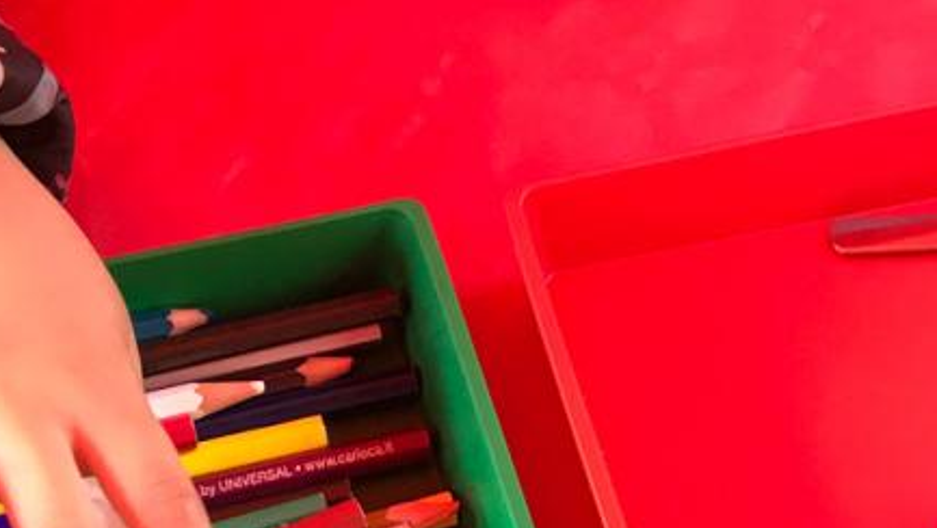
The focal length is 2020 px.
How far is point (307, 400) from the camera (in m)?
0.495
